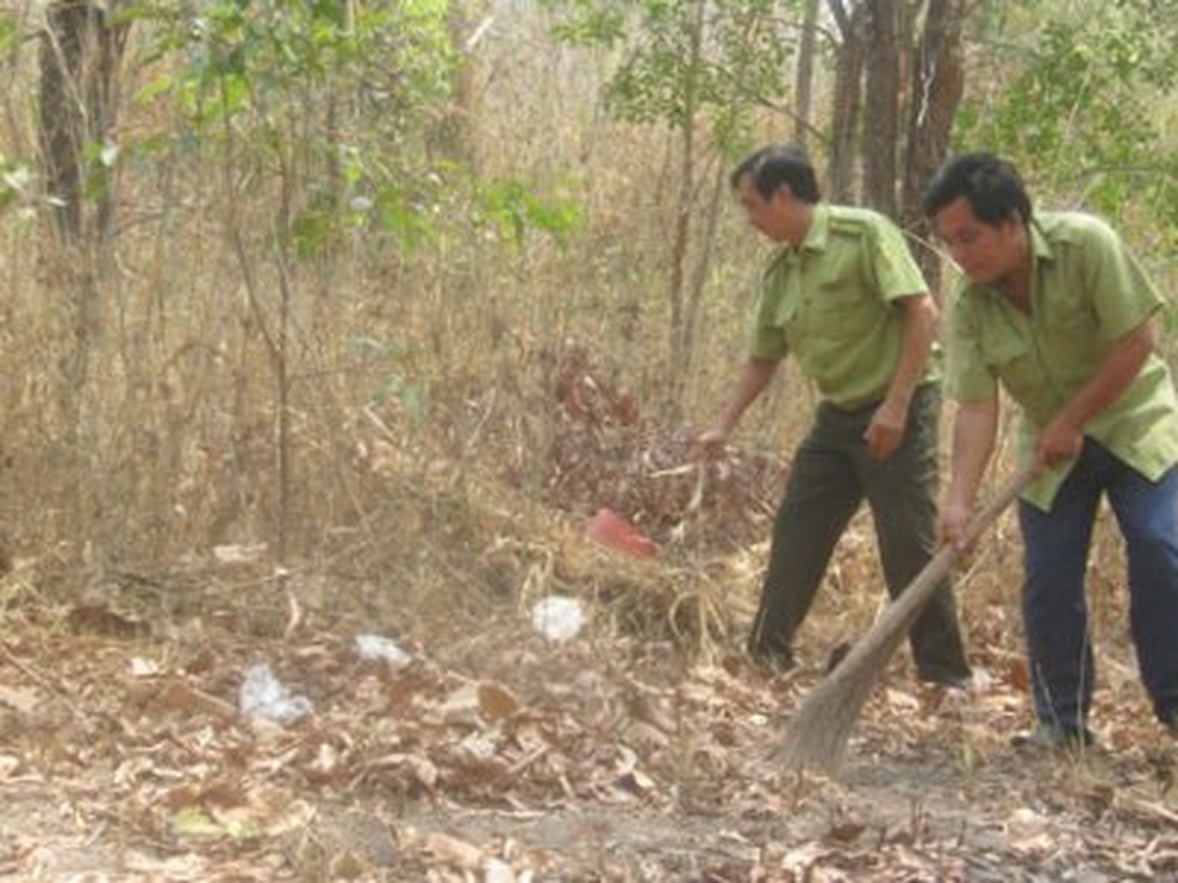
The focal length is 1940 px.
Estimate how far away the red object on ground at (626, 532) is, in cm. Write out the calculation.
Edges: (592, 516), (656, 555)
Physical size ≈ 23.3 cm
Apparent size = √((656 − 592)² + (555 − 516)²) = 75 px
Depth = focal length × physical size ÷ apparent size = 1940 × 23.3 ÷ 75 = 602.7 cm
